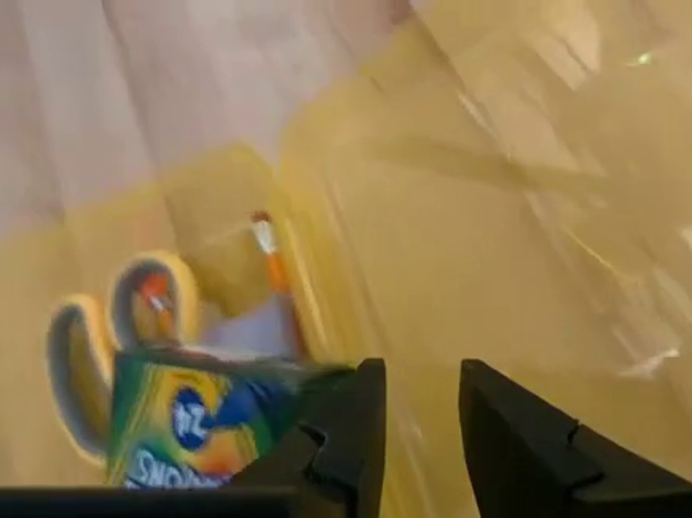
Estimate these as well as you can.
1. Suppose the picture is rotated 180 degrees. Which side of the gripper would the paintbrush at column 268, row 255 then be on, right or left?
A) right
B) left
A
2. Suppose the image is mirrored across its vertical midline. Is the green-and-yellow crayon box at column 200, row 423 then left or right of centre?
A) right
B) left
A
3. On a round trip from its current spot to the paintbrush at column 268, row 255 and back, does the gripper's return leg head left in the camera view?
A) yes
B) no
B
